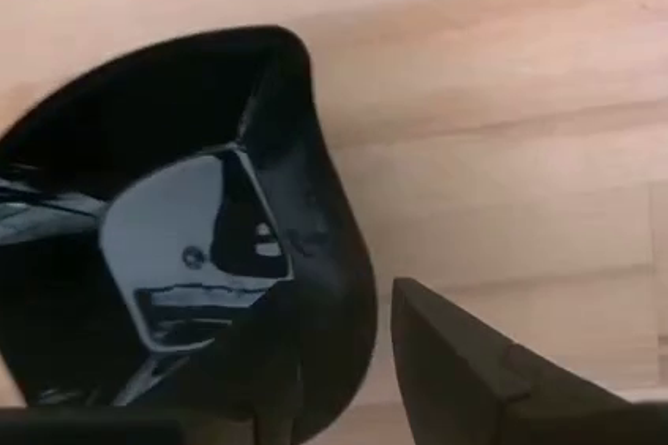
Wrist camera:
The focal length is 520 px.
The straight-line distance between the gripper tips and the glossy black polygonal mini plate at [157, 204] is 1.8 inches.
